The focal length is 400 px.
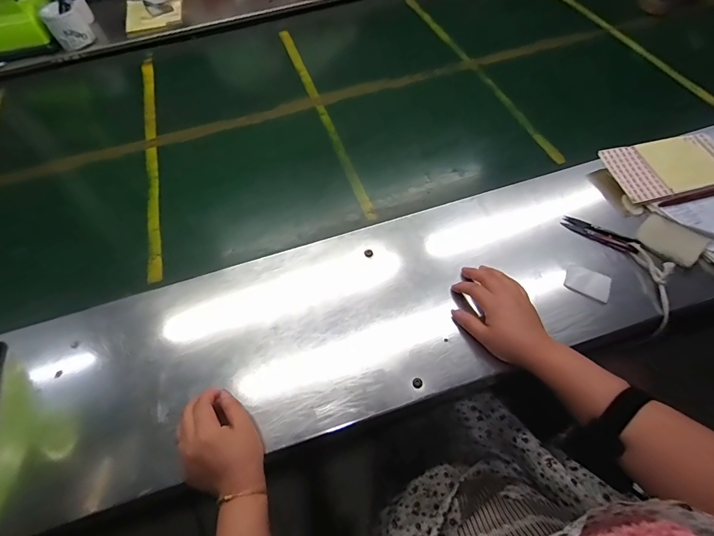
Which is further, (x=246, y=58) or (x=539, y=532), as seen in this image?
(x=246, y=58)

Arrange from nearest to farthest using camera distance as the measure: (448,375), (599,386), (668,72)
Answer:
(599,386), (448,375), (668,72)

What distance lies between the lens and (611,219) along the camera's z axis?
58.8 centimetres

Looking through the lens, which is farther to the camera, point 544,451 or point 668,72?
point 668,72

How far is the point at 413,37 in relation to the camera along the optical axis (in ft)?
3.897

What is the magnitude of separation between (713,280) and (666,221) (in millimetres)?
96

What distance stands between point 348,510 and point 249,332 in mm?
656

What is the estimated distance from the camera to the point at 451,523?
481mm

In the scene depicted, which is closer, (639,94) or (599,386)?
(599,386)

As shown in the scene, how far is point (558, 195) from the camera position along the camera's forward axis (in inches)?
24.35

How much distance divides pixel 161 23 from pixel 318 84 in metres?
0.579

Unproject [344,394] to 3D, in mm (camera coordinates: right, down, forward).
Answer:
(-14, 148, 469)

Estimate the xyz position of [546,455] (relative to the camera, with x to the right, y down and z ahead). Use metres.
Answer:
(0.243, 0.241, 0.511)

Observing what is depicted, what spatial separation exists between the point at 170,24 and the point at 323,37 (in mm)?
517

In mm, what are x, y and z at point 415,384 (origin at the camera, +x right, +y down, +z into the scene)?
(69, 138, 473)

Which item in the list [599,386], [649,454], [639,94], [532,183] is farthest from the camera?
[639,94]

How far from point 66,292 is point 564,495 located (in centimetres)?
93.9

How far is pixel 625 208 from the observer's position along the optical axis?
23.36 inches

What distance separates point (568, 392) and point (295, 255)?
0.389 meters

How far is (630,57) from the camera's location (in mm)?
877

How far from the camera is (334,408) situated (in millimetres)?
465

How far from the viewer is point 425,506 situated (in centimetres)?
50.3

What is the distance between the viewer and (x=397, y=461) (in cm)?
55.8
